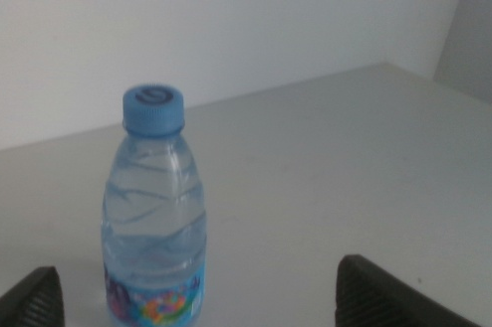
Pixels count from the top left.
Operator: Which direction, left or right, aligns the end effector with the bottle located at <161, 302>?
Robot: left
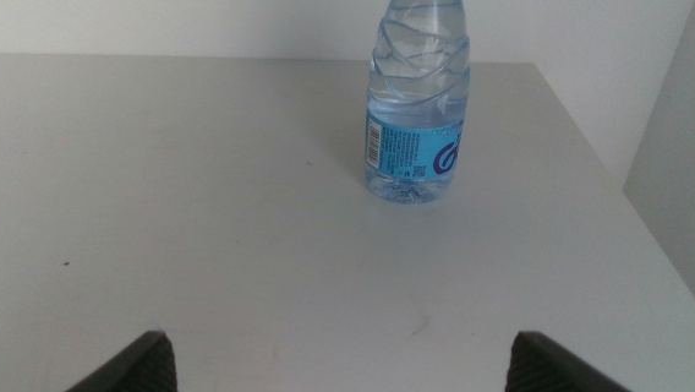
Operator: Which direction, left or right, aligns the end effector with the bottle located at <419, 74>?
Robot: right
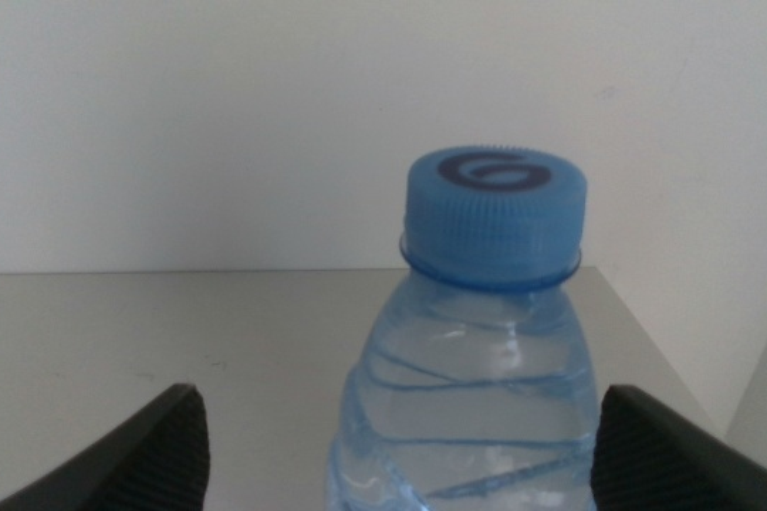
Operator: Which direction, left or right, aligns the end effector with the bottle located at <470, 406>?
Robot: right
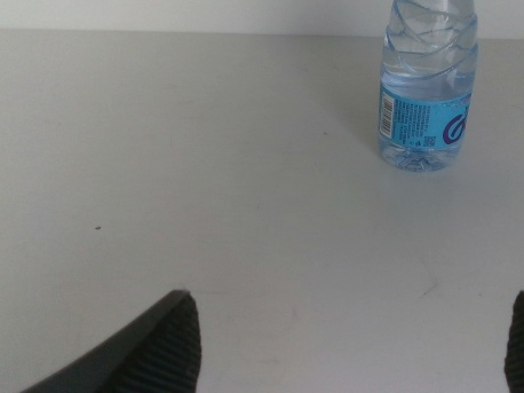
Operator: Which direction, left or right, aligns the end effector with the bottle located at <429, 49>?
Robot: right
